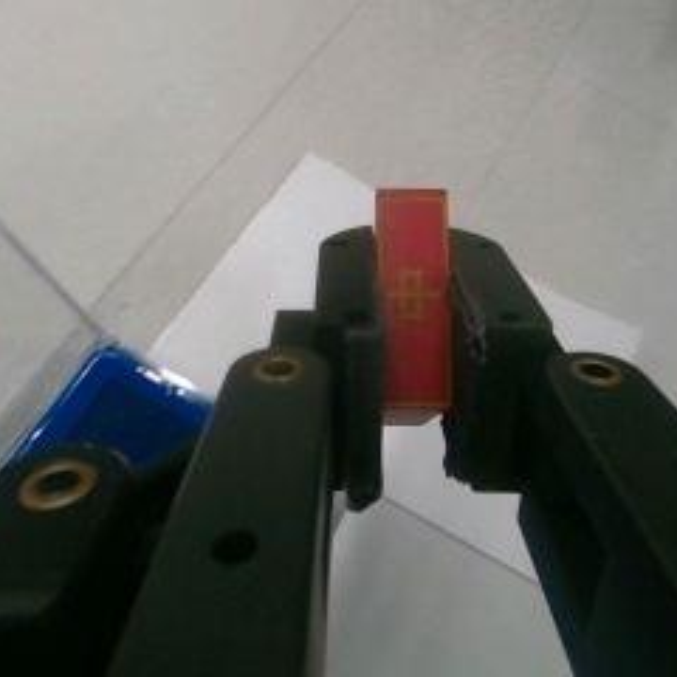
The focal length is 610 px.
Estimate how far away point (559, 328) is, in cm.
22.8
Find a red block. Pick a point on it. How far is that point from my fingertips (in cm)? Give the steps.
Where the fingertips would meet: at (388, 312), depth ≈ 10.8 cm
Red block: at (413, 207), depth ≈ 10.6 cm
Forward = object depth - fingertip depth = 10.6 - 10.8 = -0.2 cm
Right of the fingertips ≈ 0.4 cm
Down from the fingertips ≈ -1.8 cm
Distance = √(forward² + right² + down²) = √((-0.2)² + 0.4² + (-1.8)²) = 1.9 cm
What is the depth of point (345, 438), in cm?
8.9
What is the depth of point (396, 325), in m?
0.103
